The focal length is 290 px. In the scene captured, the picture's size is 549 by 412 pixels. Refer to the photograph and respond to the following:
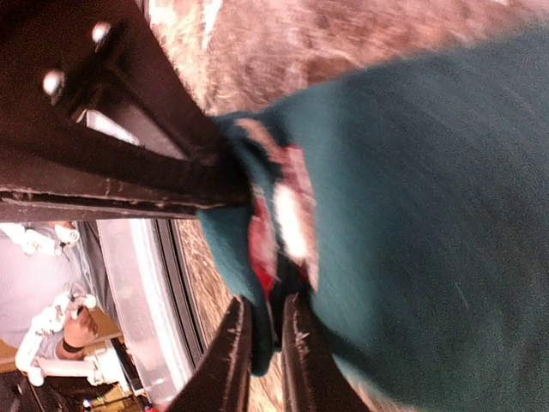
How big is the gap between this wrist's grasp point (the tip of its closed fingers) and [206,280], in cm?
8.2

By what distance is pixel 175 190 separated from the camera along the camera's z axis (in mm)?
69

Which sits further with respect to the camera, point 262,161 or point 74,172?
point 262,161

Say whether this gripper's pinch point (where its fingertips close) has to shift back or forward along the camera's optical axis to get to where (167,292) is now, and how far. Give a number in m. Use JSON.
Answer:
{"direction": "forward", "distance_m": 0.136}

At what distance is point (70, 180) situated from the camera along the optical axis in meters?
0.049

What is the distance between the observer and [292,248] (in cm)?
7.8

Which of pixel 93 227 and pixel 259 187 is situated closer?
pixel 259 187

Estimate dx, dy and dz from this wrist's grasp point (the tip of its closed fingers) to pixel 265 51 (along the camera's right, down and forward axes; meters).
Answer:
(-0.001, -0.083, 0.011)

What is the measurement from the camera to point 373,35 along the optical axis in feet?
0.198

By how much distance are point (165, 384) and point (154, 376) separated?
2.46 inches

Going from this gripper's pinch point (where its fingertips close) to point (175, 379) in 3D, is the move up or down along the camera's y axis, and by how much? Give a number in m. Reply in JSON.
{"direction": "down", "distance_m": 0.145}

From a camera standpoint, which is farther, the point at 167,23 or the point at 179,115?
the point at 167,23

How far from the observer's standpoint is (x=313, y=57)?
0.249 feet

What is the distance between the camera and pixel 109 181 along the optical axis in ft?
0.179

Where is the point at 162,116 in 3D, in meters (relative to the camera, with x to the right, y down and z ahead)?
(-0.027, -0.024, 0.072)

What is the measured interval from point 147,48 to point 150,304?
255 millimetres

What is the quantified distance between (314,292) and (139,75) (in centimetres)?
7.4

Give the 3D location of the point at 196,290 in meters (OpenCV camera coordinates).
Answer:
(-0.042, 0.051, 0.170)

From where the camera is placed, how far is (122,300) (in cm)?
45.0

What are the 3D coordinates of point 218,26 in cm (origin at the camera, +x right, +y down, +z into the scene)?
(-2.1, -7.9, 11.2)

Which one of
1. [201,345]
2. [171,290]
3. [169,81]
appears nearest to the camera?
[169,81]

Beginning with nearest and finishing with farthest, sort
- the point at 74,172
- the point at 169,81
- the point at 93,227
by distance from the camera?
1. the point at 74,172
2. the point at 169,81
3. the point at 93,227

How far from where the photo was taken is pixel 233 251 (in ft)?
0.271

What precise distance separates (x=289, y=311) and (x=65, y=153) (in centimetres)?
6.0

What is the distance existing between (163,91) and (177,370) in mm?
253

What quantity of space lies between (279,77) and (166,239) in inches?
5.75

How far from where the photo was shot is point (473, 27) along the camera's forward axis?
0.136 feet
